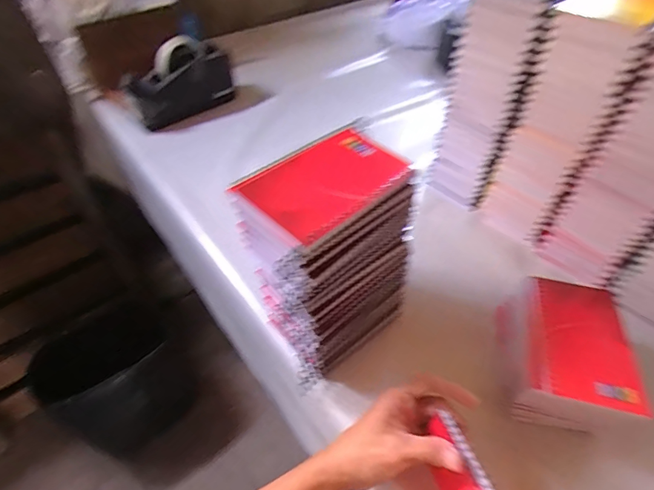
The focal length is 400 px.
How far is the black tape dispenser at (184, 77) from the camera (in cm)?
75.2
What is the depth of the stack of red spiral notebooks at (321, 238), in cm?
38.4
